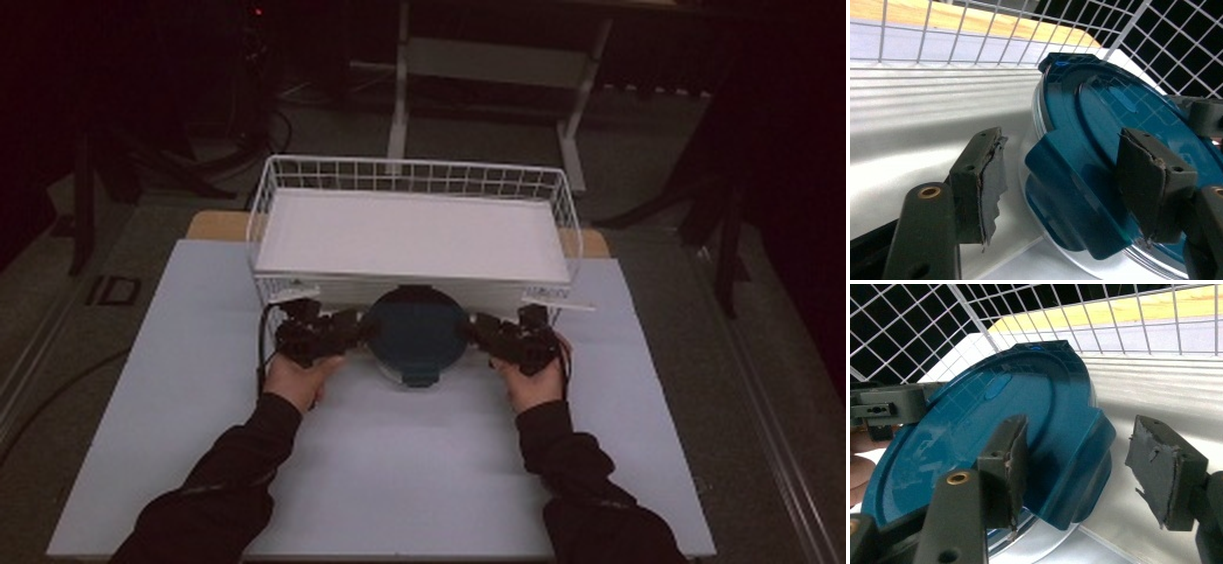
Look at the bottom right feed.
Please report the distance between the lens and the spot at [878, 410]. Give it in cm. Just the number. 17.5
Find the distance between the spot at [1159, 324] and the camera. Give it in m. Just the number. 0.238
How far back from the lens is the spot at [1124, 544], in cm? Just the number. 13.1
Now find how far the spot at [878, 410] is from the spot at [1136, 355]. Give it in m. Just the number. 0.208
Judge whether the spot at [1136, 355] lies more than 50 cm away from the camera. No
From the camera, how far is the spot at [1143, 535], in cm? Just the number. 12.8
